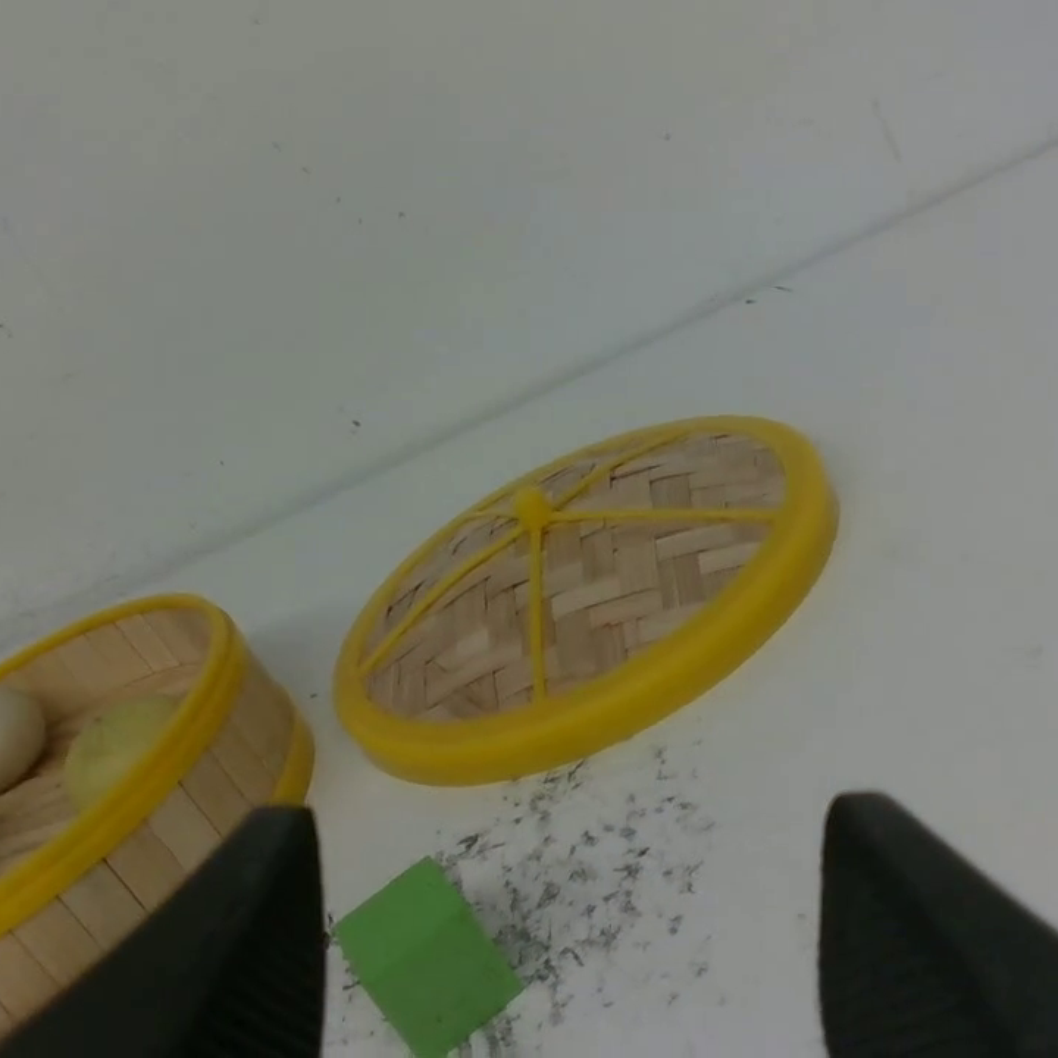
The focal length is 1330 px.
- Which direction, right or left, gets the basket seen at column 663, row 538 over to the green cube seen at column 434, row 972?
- Left.
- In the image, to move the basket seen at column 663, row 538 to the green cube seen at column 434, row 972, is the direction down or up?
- Down.
